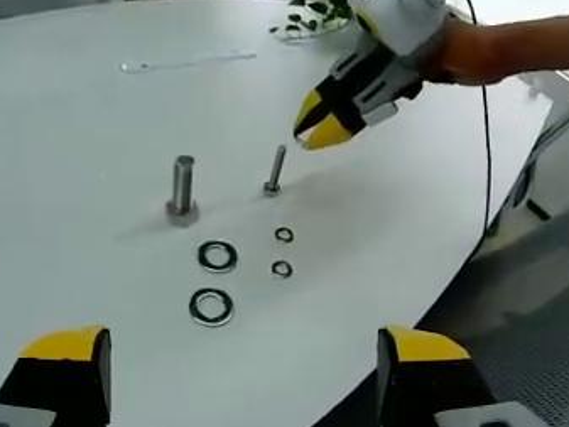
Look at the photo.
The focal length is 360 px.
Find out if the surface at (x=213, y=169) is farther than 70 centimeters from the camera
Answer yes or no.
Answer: no
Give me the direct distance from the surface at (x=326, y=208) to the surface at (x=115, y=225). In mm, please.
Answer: 228 millimeters
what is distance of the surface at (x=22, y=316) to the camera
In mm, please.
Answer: 219 millimeters
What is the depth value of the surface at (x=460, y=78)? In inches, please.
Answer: 11.8 inches
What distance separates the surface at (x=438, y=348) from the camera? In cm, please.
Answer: 9.6 centimeters
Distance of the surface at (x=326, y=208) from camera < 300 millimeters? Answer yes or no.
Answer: no
